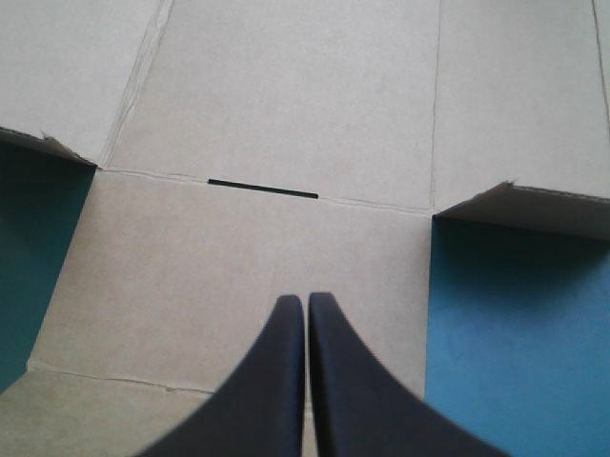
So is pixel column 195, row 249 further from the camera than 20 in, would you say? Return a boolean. False
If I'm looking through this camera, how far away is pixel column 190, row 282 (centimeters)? 22.4 cm
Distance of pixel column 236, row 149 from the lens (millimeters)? 252 mm
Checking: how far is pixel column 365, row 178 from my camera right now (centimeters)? 24.8 cm
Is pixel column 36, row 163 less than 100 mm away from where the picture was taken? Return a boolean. False
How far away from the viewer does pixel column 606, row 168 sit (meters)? 0.253 m
